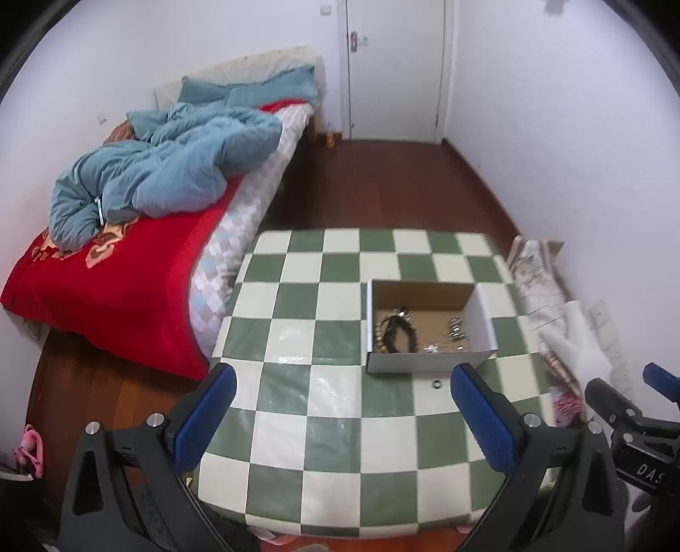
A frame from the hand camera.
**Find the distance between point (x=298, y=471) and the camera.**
~11.0 inches

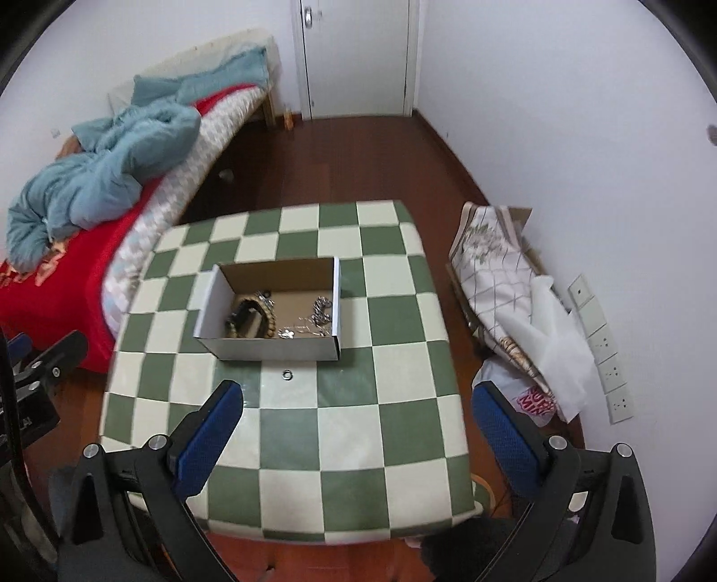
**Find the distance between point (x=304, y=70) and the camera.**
~60.7 inches

